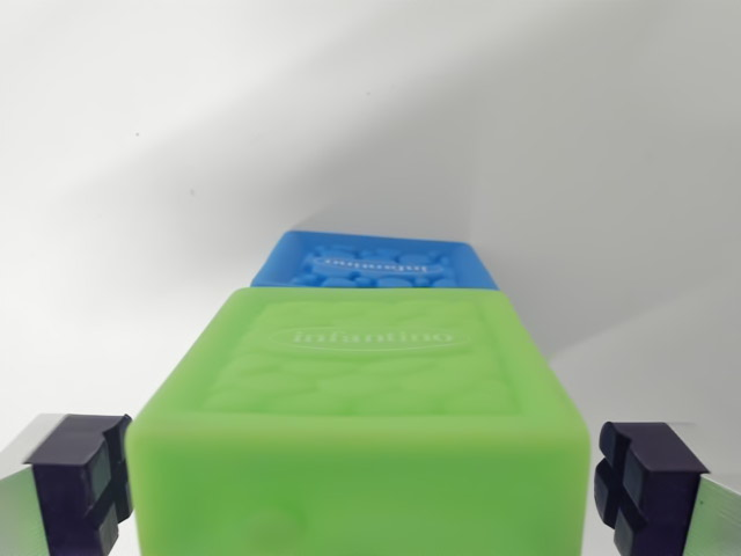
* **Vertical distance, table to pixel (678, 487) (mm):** 87
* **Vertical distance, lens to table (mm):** 163
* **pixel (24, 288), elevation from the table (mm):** 0
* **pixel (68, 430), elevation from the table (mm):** 75
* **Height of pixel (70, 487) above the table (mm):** 87
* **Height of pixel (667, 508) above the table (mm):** 87
